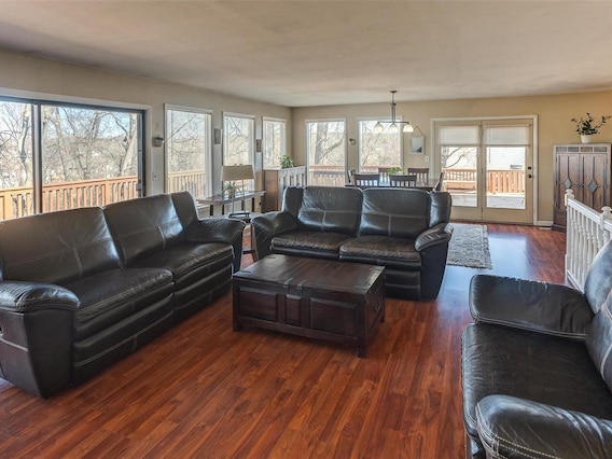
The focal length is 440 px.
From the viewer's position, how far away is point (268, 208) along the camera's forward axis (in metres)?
8.79

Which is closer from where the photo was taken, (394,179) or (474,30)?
(474,30)

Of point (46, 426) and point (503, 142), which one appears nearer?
point (46, 426)

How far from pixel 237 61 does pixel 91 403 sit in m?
3.62

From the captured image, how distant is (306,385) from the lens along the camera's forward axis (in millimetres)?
2710

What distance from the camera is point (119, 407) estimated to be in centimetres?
244

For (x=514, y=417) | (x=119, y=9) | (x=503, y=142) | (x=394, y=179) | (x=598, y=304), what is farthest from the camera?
(x=503, y=142)

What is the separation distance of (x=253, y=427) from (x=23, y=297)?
1.43 m

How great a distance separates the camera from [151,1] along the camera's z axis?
2826mm

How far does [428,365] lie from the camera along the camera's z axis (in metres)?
2.97

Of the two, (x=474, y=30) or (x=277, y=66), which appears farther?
(x=277, y=66)

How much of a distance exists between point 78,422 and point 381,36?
3592 millimetres

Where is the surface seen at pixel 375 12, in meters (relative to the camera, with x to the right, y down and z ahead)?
(0.49, -1.55, 3.13)

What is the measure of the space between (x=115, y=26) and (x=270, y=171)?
548 cm

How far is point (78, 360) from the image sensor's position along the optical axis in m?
2.61

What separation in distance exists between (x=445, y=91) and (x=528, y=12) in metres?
4.32

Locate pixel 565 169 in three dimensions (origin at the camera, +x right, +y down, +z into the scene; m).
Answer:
(4.50, -1.04, 7.74)

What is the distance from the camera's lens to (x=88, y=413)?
2.38 metres

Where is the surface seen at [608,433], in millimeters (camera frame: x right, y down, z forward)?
(880, 595, 1301)

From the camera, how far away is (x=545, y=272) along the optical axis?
5279 mm

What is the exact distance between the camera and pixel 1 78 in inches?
156

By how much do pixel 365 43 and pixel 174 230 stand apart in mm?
2577

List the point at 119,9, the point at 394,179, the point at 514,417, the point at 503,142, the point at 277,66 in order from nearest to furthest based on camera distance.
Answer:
the point at 514,417 < the point at 119,9 < the point at 277,66 < the point at 394,179 < the point at 503,142
